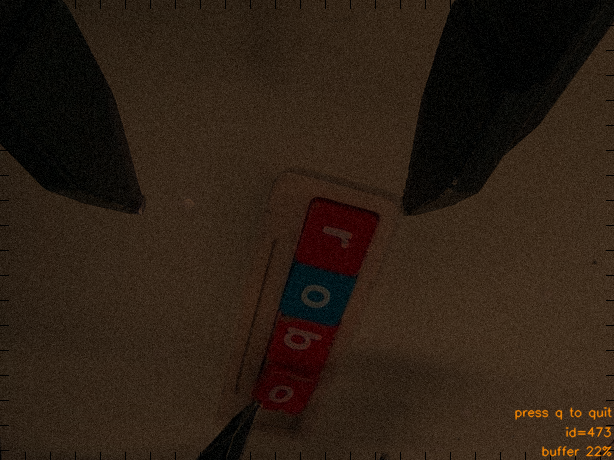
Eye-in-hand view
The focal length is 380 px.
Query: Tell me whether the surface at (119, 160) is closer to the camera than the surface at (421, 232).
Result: Yes
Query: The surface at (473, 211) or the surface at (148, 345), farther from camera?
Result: The surface at (148, 345)
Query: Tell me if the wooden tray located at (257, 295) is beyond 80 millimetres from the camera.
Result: Yes
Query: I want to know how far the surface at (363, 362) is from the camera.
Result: ~211 millimetres
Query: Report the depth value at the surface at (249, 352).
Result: ~209 millimetres
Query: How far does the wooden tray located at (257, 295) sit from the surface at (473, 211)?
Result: ~111 millimetres
